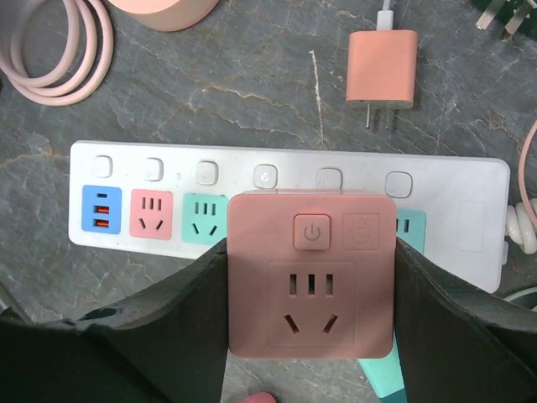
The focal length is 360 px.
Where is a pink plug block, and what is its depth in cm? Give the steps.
Position in the image: (311, 241)
Opposite edges: (311, 192), (311, 358)
Span in the image = 358 - 192 = 166 px
Actual span: about 5.7 cm
Depth = focal length * actual span / span in the image = 360 * 5.7 / 166 = 12.4 cm
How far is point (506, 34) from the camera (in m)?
0.21
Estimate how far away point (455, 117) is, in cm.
23.5
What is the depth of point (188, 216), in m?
0.25
